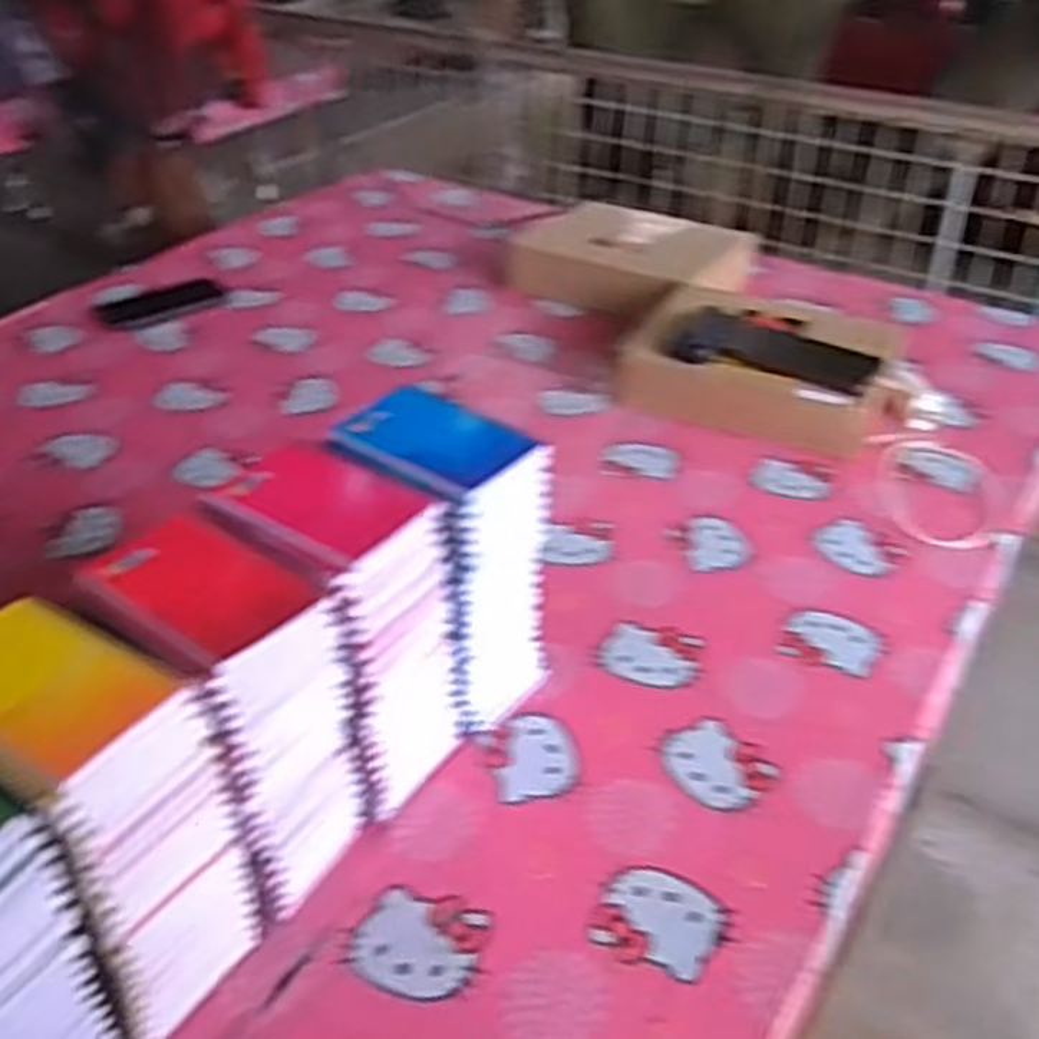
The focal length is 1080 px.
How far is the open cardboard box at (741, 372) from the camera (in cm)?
124.0
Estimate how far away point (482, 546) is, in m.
0.756
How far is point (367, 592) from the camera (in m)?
0.690
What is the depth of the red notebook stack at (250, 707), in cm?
67.9
